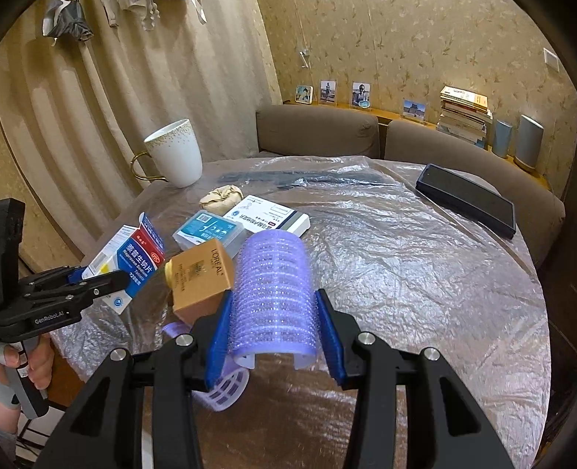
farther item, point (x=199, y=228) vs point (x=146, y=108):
Point (x=146, y=108)
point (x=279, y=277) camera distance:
104 millimetres
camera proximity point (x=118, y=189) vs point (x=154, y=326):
Point (x=154, y=326)
